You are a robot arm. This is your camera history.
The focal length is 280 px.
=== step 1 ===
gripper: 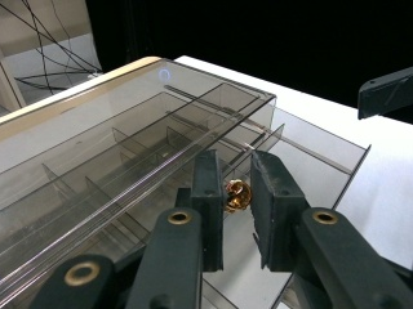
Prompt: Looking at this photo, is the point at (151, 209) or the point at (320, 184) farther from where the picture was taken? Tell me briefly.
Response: The point at (320, 184), it's more distant.

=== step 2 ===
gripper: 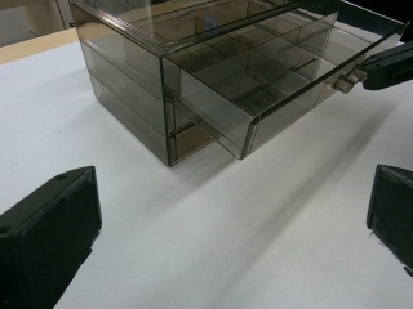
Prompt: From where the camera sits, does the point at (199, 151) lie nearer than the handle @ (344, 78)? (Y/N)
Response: N.

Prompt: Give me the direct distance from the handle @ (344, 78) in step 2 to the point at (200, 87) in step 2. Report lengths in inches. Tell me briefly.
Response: It comes to 4.8 inches.

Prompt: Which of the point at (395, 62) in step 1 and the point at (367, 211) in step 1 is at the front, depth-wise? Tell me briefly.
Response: Going with the point at (367, 211) in step 1.

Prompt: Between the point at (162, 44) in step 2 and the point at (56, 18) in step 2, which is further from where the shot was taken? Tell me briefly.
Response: The more distant is the point at (56, 18) in step 2.

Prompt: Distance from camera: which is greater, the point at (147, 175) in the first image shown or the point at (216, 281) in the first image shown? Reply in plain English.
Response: The point at (216, 281) in the first image shown, by depth.

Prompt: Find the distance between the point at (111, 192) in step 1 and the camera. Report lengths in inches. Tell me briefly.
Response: 6.3 inches or so.

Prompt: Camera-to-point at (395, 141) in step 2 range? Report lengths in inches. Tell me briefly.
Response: Roughly 11.4 inches from the viewpoint.

